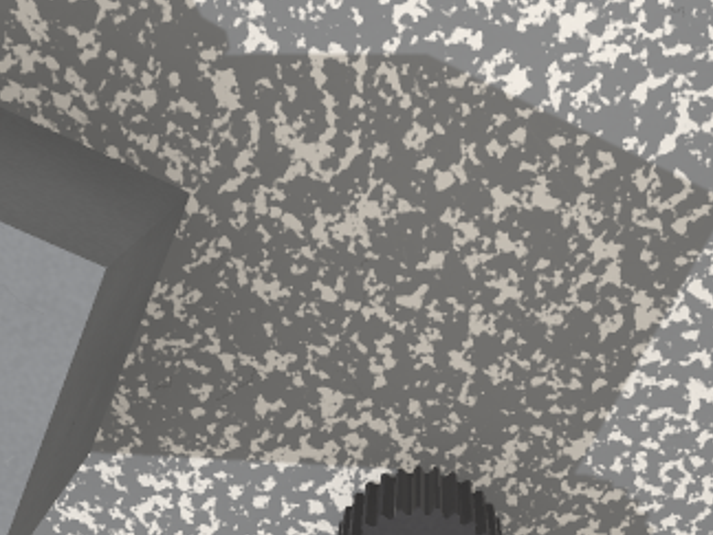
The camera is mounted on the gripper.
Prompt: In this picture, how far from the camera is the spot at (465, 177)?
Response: The spot at (465, 177) sits about 14.7 centimeters away.

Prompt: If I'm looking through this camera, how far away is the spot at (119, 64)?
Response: 14.6 centimeters from the camera.

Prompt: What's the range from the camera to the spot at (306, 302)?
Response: Roughly 15.2 centimeters from the viewpoint.

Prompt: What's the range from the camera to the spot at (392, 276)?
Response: 15.0 centimeters, roughly.

